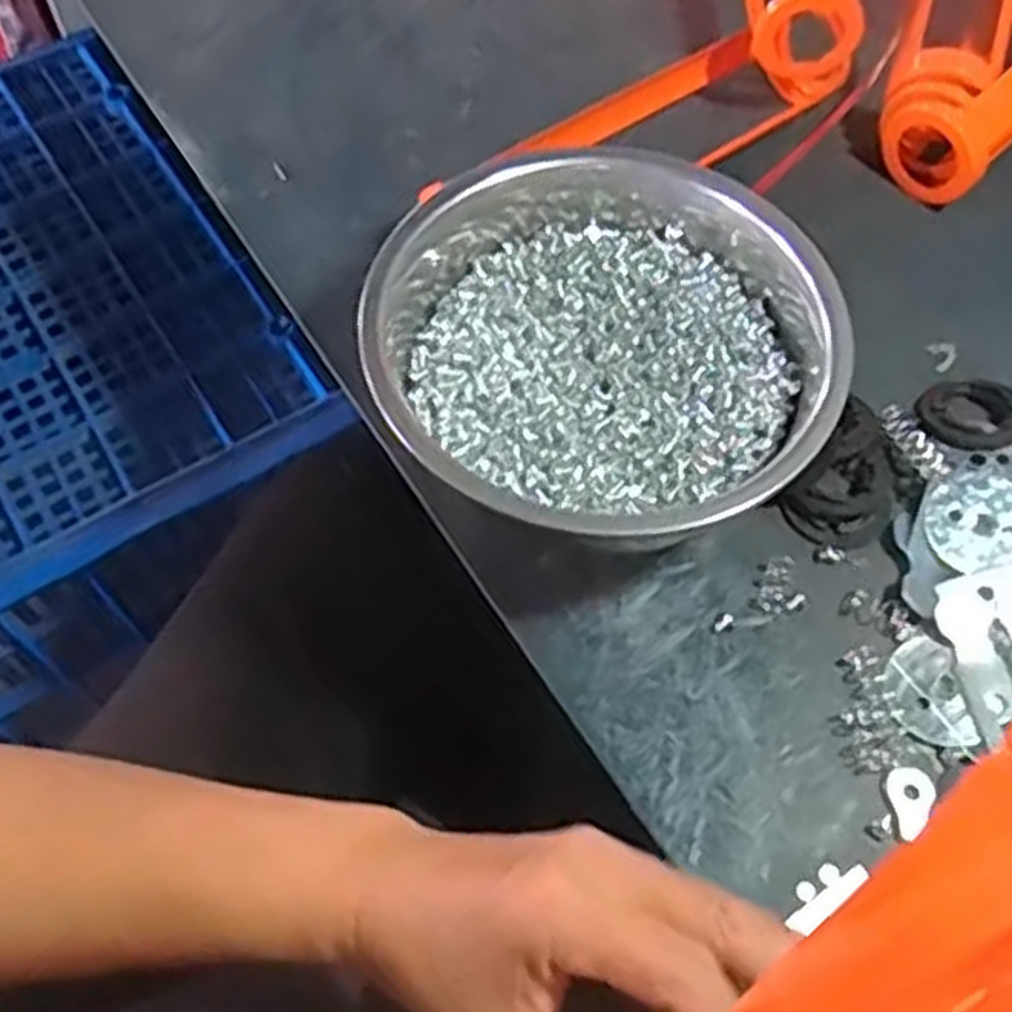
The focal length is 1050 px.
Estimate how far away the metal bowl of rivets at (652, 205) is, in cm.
43.7
